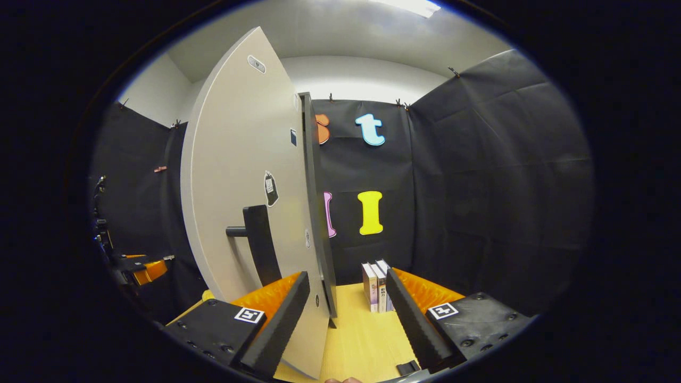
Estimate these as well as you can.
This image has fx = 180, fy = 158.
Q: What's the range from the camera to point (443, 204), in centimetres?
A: 86.4 centimetres
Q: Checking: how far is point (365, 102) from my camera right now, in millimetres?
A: 1099 millimetres
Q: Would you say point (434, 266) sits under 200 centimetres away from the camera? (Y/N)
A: Y
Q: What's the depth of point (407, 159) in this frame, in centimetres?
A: 111.7 centimetres
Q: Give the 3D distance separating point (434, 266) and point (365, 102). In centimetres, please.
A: 138.8 centimetres
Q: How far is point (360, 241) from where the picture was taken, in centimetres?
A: 103.1 centimetres
